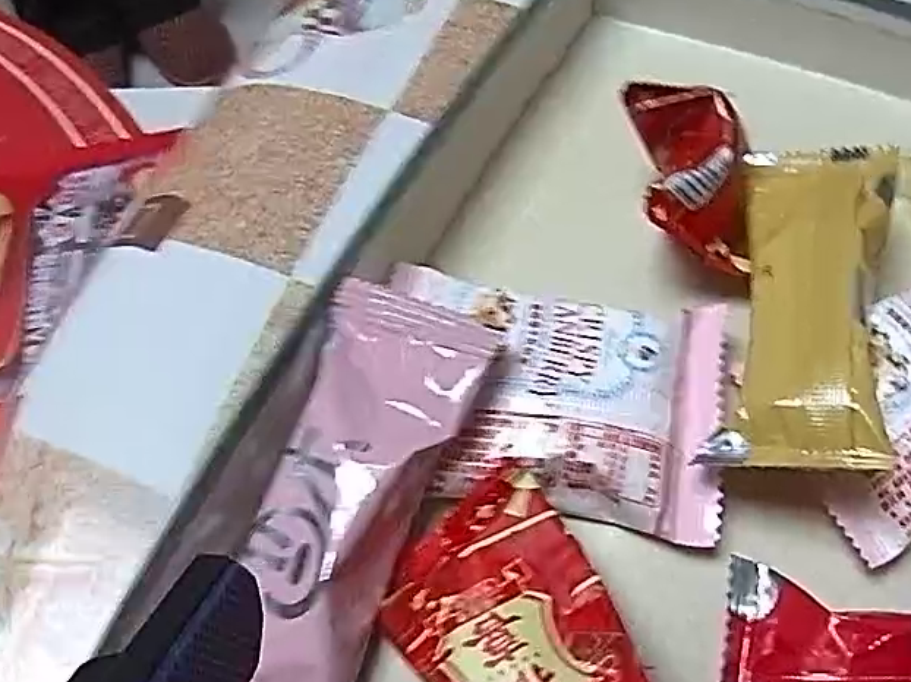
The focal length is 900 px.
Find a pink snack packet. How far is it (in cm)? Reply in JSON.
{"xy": [397, 382], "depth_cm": 17.3}
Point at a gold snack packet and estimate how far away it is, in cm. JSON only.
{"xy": [804, 409], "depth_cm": 17.0}
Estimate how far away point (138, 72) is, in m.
1.091
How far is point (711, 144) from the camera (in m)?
0.210
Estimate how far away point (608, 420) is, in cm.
18.0
